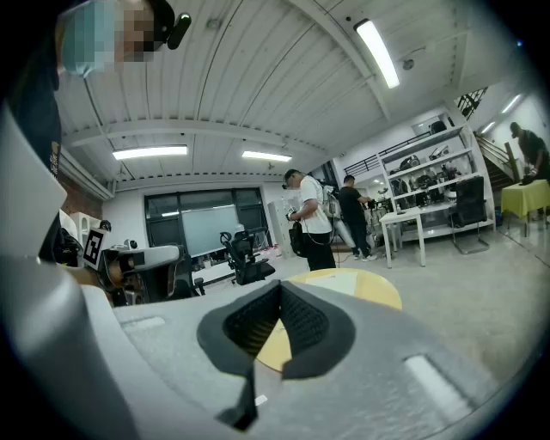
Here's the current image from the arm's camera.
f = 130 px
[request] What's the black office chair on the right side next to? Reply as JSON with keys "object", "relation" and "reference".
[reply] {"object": "black office chair", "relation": "next to", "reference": "white table"}
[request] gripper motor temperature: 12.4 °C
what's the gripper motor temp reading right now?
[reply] The gripper motor temperature reads 12.4 °C.
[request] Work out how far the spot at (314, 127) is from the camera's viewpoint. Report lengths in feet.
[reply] Around 8.2 ft.
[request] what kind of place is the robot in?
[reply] It's a large indoor workspace with a white ceiling, tube lights and a pale floor.
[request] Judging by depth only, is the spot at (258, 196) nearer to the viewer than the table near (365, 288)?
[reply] No.
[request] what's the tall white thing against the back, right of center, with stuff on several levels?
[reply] a shelving unit
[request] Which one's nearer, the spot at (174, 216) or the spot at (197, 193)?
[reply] The spot at (174, 216).
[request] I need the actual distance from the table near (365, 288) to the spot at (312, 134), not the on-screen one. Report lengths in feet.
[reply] Around 10.7 ft.
